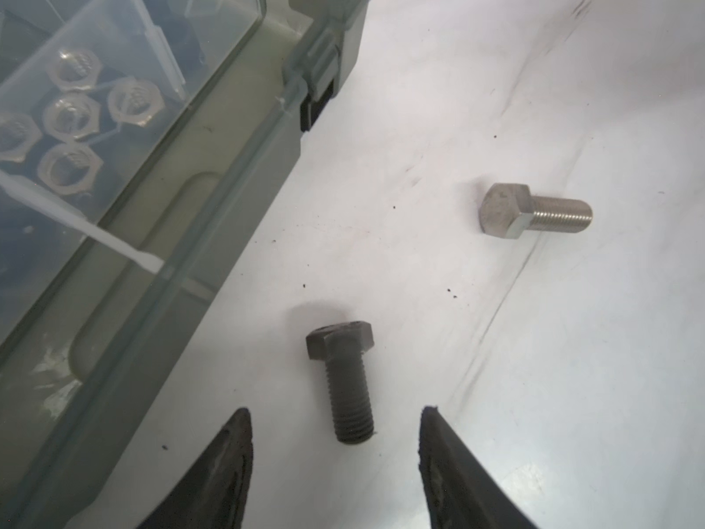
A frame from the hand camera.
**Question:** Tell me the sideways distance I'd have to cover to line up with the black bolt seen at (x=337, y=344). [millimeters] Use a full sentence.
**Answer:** The side offset from the fingertips to the black bolt seen at (x=337, y=344) works out to 1 millimeter to the right.

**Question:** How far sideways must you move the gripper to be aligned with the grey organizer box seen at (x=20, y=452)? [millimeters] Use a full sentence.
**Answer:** The left/right displacement of the grey organizer box seen at (x=20, y=452) relative to the tool tip is 117 millimeters to the left.

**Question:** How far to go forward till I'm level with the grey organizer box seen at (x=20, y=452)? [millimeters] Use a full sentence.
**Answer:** To be level with the grey organizer box seen at (x=20, y=452), the gripper must still advance 8 millimeters.

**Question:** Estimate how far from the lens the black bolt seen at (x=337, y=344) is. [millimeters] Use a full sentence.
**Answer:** The distance from the camera to the black bolt seen at (x=337, y=344) is 109 millimeters.

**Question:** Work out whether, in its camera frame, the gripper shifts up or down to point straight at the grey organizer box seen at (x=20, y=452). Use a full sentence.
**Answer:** Judging by the wrist camera, the tool tip reaches alignment with the grey organizer box seen at (x=20, y=452) by moving down.

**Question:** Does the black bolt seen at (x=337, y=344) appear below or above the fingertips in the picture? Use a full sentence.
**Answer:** The black bolt seen at (x=337, y=344) appears above the fingertips in the picture.

